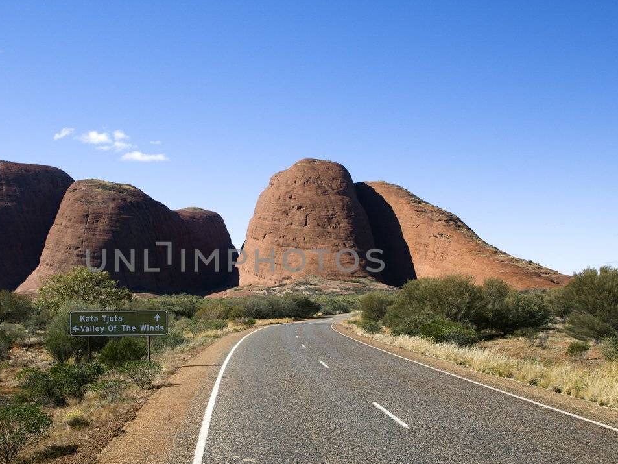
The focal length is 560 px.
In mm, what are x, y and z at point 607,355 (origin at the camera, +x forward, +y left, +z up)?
(17972, -8832, -3781)

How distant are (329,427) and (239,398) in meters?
2.85

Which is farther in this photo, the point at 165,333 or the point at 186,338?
the point at 186,338

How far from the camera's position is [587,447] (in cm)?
667

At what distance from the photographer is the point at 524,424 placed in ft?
25.7

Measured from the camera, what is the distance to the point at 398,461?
5.78 meters

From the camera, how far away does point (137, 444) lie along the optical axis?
22.7 feet

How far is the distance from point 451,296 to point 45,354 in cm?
2048

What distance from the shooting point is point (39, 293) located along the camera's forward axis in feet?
104

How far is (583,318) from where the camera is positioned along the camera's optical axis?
77.8ft

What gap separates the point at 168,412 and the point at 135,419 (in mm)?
554

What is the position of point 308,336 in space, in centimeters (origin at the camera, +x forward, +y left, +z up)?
(2685, 10, -508)

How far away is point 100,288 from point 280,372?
20.6 meters

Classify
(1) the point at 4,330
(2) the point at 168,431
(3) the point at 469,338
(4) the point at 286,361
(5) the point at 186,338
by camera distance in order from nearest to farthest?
(2) the point at 168,431 < (4) the point at 286,361 < (3) the point at 469,338 < (5) the point at 186,338 < (1) the point at 4,330

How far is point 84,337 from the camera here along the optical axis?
70.2 ft

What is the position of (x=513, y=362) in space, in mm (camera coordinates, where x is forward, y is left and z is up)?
(14980, -5146, -3382)

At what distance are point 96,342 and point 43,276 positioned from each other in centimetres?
5811

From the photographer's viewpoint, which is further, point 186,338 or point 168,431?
point 186,338

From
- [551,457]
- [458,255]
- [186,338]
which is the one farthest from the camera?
[458,255]

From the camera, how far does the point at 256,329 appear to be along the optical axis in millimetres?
36224

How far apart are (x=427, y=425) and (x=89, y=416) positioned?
6.09 m

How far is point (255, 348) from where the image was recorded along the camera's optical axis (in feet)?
67.7

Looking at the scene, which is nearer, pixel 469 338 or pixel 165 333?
pixel 165 333
